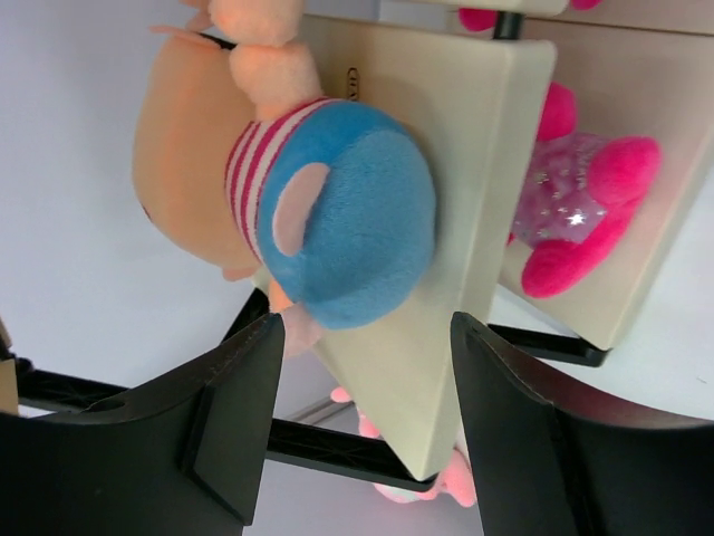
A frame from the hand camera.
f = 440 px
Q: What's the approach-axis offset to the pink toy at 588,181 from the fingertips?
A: Approximately 0.132m
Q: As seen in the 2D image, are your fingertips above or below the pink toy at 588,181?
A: Below
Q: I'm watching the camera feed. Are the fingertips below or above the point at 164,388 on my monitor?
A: Above
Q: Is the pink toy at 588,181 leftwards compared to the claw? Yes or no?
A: No
